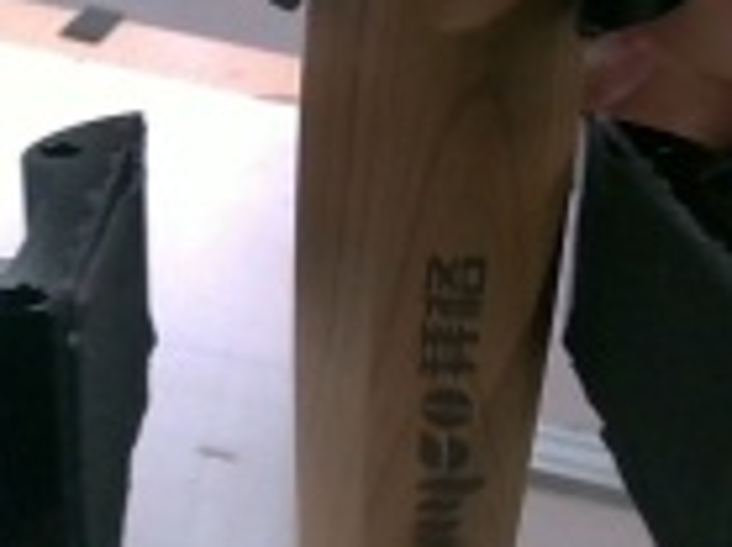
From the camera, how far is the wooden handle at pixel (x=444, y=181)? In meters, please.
Approximately 0.091 meters.
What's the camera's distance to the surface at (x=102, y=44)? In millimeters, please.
Roughly 541 millimeters from the viewpoint.
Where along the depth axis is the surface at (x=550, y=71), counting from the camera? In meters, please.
0.089 meters.
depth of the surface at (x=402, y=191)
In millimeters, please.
Roughly 91 millimeters from the viewpoint.
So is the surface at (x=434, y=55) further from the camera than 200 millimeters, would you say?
No.
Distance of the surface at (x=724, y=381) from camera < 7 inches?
Yes.
